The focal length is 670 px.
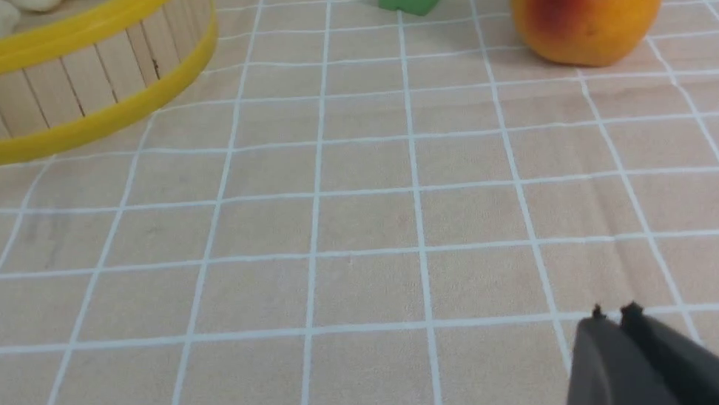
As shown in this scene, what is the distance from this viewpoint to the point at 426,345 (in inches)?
10.34

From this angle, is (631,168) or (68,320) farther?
(631,168)

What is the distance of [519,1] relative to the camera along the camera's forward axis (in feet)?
1.227

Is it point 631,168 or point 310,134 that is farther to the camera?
point 310,134

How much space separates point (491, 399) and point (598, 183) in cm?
12.8

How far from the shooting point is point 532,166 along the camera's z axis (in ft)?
1.086

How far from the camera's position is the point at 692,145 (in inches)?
13.06

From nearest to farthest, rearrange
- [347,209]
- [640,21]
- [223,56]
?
[347,209], [640,21], [223,56]

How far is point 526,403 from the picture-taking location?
24.2cm

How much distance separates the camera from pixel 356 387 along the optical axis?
252mm

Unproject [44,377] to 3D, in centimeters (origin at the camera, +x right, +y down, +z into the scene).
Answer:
(-12.6, 7.0, 26.7)

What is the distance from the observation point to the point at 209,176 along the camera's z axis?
348 millimetres

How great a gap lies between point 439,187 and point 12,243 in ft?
0.683

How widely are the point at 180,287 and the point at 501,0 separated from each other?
28.8 cm

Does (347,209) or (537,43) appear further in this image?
(537,43)

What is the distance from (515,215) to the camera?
1.011 ft

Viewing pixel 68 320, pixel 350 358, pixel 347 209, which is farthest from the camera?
pixel 347 209

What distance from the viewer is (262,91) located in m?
0.399

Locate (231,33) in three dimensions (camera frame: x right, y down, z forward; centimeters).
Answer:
(-8.6, -11.4, 45.2)

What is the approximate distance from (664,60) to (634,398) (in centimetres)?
34.4

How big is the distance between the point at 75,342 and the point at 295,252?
99 millimetres

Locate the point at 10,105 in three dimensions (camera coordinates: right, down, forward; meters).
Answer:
(-0.180, -0.050, 0.346)
